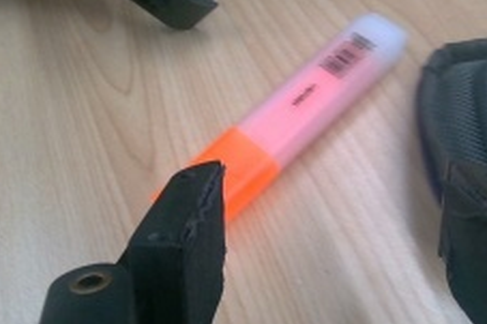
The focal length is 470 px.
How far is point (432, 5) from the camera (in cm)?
21.3
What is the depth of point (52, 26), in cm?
21.8
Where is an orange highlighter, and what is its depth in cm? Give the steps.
Position in the image: (260, 144)
Opposite edges: (280, 88), (319, 131)
Span in pixels = √((319 − 280)² + (131 − 88)²) = 58 px
Physical span ≈ 2.2 cm
Depth = focal length × physical span ÷ span in pixels = 470 × 2.2 ÷ 58 = 17.8 cm
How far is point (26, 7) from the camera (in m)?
0.225
